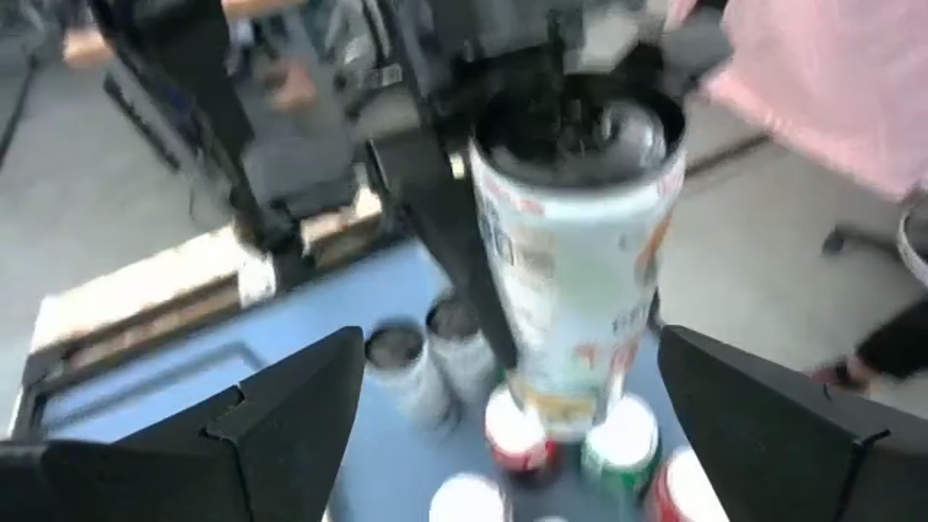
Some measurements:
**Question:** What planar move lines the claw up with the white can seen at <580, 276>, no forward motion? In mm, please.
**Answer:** 21 mm right, 8 mm up.

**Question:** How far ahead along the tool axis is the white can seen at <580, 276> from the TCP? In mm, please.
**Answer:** 25 mm.

